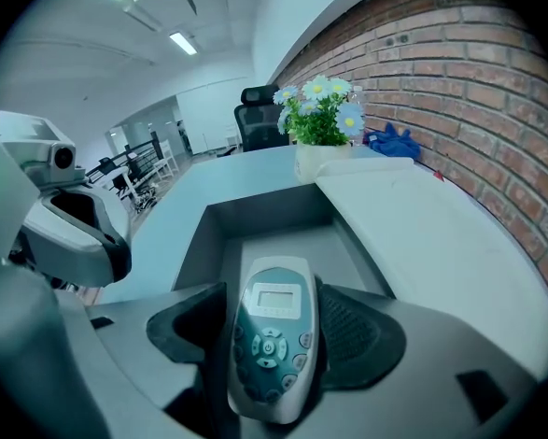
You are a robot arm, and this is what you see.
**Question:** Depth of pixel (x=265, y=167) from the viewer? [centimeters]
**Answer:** 37.2 cm.

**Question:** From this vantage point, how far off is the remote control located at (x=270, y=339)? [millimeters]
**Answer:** 66 mm.

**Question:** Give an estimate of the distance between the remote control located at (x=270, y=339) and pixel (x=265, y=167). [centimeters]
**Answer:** 37.2 cm.

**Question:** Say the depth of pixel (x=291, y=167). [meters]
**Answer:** 0.353 m.

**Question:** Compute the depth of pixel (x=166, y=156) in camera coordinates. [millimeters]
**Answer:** 2682 mm.

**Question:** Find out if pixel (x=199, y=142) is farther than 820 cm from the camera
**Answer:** No.

